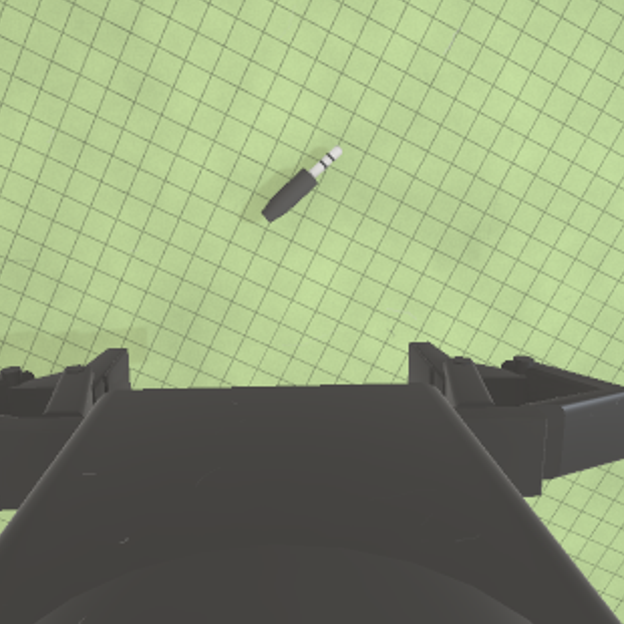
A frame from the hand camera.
Please say whether the plug at [298, 188] lies to the right of the robot's hand. True or false?
True.

The point at [308, 310] sits on which side of the fingers, left or right?
Right.

Let me know the depth of the plug at [298, 188]. No need to be exact. Don't use digits.
Eight inches.

